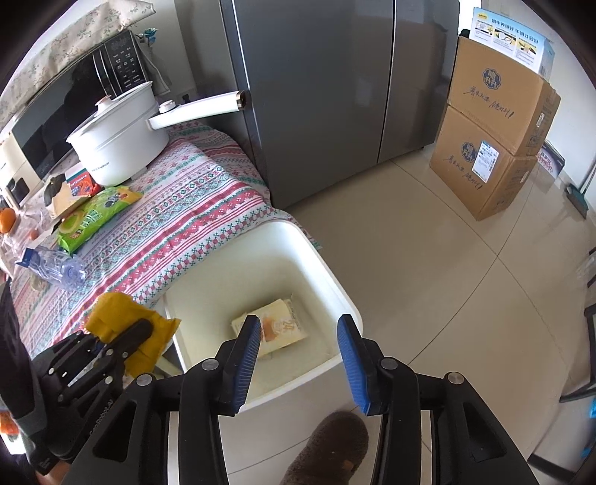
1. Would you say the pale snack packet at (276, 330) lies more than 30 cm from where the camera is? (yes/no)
Yes
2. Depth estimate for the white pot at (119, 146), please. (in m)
Roughly 0.305 m
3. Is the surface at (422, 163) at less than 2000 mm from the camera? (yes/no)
Yes
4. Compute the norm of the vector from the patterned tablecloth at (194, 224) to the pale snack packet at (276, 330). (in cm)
Roughly 28.6 cm
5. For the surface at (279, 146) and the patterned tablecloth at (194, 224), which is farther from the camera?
The surface at (279, 146)
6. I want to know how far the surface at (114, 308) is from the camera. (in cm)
Roughly 13.9 cm
